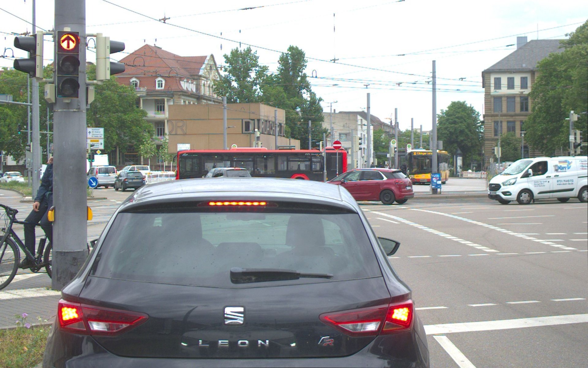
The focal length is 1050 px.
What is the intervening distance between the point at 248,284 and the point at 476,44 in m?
30.7

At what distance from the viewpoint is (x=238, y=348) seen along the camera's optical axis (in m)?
4.24

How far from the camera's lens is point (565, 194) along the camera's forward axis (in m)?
44.2

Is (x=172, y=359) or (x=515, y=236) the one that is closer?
(x=172, y=359)

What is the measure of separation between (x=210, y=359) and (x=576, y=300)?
9.42 meters

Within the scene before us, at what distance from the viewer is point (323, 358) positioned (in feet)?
13.7

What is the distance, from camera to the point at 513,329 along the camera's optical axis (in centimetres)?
1031

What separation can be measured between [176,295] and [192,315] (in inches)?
4.3

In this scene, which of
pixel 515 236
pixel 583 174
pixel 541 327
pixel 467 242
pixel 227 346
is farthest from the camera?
pixel 583 174

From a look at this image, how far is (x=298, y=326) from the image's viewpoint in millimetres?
4255

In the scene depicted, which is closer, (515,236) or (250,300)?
(250,300)

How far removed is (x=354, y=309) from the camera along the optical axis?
4.31 m

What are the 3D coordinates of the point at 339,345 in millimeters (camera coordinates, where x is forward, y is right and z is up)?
(4247, 192, -664)

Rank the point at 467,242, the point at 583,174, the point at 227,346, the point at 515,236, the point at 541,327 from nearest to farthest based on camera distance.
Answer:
the point at 227,346 → the point at 541,327 → the point at 467,242 → the point at 515,236 → the point at 583,174

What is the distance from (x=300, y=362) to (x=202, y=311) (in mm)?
437

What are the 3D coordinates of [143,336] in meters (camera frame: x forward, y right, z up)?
(4.22, -0.60, -0.62)

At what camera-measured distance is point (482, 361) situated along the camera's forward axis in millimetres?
8464

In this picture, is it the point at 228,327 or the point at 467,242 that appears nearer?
the point at 228,327

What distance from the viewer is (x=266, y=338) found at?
4193 mm

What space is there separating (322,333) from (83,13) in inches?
372

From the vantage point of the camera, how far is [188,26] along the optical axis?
28694mm

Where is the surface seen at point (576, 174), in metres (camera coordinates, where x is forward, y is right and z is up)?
(44.28, 12.01, 0.24)

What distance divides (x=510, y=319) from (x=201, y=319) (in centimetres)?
732
